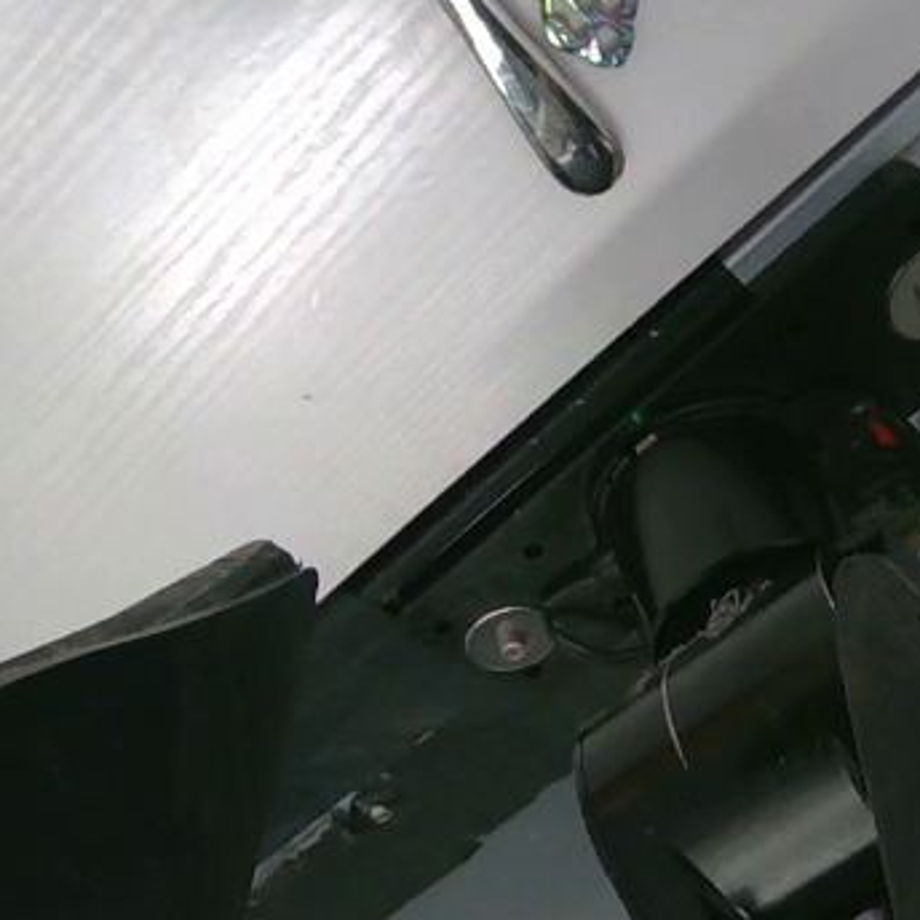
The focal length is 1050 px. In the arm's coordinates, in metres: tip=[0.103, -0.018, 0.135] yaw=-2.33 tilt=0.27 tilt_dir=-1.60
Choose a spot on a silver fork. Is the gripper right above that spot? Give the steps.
Silver fork: at (579, 153)
Going straight down, the gripper lands at: (467, 188)
Error right in the image: about 0.025 m
Error up in the image: about 0.009 m
Image right, in the arm's axes = (cos(yaw), sin(yaw)) = (cos(-2.33), sin(-2.33)) = (-0.688, -0.725)
Image up, in the arm's axes = (-sin(yaw), cos(yaw)) = (0.725, -0.688)
Move = error right * image right + error up * image up = 0.025 * (-0.688, -0.725) + 0.009 * (0.725, -0.688) = (-0.011, -0.024) m
Target = tip + move = (0.103, -0.018) + (-0.011, -0.024) = (0.092, -0.042) m
Length of the move = sqrt((-0.011)^2 + (-0.024)^2) = 0.026 m
Lined up (within 0.02 m)? 0.026 >= 0.02, so no
